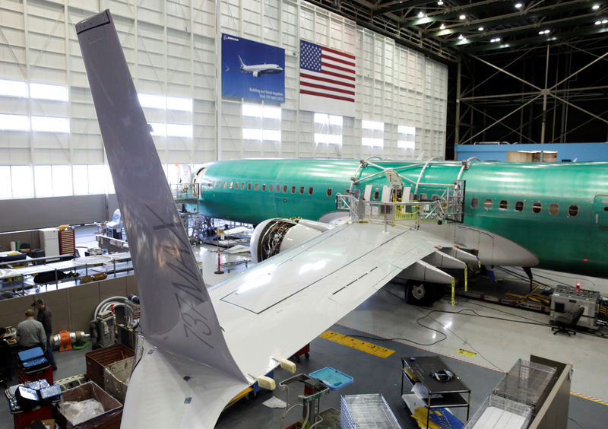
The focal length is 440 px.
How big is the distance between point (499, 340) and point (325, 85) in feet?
96.2

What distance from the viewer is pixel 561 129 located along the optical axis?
159 ft

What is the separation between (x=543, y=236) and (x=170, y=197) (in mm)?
12894

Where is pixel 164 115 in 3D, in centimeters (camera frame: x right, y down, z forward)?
(-884, -624, 2756)

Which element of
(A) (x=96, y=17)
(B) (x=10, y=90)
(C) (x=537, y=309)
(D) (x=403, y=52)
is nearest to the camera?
(A) (x=96, y=17)

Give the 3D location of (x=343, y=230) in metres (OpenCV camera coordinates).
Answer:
(1.18, 0.46, 12.85)

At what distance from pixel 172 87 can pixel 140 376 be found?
26.4 m

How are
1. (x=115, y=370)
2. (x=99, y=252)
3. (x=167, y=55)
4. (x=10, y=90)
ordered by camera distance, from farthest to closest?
(x=167, y=55) > (x=10, y=90) > (x=99, y=252) > (x=115, y=370)

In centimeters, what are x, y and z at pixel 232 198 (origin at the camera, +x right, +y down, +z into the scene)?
(-370, -81, 2266)

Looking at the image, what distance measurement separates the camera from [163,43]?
26984 mm

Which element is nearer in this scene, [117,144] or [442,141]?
[117,144]

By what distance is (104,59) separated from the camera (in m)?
3.52

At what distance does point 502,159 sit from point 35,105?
36.4 m

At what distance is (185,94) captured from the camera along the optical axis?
28422 millimetres

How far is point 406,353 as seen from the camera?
10.6 meters

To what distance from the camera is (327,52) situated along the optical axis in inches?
1436

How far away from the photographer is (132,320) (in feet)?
34.4

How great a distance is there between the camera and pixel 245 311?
6.45 m

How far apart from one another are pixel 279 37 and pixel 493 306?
26.3 m

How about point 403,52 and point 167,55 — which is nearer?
point 167,55

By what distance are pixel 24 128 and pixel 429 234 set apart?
2143 centimetres

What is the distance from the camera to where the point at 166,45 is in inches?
1069

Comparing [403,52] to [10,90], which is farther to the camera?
[403,52]
